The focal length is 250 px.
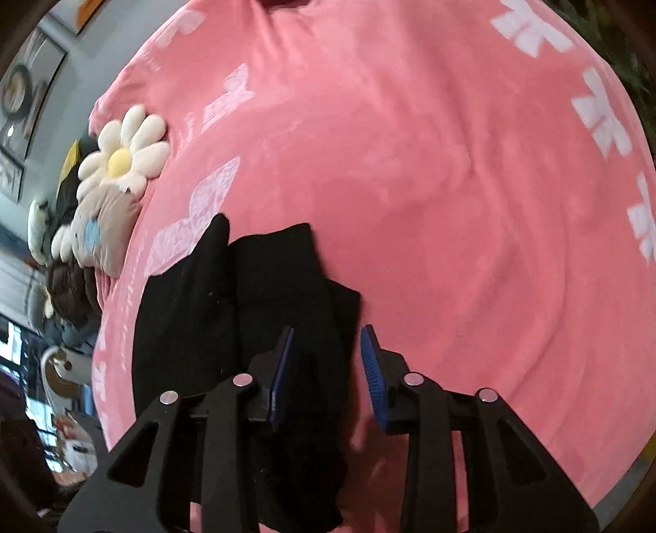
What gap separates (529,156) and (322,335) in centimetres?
26.8

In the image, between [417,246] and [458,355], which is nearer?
[458,355]

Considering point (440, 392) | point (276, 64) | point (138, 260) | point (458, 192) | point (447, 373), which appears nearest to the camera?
point (440, 392)

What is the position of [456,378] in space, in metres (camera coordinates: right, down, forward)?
(0.078, 0.067, 0.126)

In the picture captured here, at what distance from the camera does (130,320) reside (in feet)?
0.969

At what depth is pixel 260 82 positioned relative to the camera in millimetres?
528

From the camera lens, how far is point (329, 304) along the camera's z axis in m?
0.162

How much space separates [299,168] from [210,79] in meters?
0.733

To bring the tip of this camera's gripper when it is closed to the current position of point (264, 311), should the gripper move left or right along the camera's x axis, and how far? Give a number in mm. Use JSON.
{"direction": "left", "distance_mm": 46}

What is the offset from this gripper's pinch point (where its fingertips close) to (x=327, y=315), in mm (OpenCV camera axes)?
(-1, -5, 29)

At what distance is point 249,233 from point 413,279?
0.155 metres

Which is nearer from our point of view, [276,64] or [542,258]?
[542,258]

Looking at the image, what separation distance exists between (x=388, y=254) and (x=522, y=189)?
0.505ft

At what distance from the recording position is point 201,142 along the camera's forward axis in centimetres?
48.2

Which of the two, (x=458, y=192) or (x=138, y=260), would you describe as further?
(x=138, y=260)

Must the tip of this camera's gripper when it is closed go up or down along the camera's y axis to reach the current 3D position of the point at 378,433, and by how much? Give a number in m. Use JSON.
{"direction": "down", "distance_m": 0.063}

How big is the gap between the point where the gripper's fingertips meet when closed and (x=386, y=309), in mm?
49

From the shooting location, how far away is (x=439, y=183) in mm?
197

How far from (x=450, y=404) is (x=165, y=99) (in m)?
1.107

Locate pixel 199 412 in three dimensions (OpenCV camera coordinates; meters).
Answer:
(-0.040, 0.045, 0.061)

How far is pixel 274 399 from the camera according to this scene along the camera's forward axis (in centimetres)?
6.9

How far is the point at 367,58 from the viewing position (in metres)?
0.279

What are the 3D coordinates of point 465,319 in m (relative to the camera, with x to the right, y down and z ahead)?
(0.088, 0.034, 0.141)

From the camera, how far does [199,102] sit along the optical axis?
2.126 ft

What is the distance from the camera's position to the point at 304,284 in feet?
0.570

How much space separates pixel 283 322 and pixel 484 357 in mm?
132

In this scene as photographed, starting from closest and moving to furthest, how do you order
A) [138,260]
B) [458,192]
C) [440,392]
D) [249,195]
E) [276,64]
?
1. [440,392]
2. [458,192]
3. [249,195]
4. [138,260]
5. [276,64]
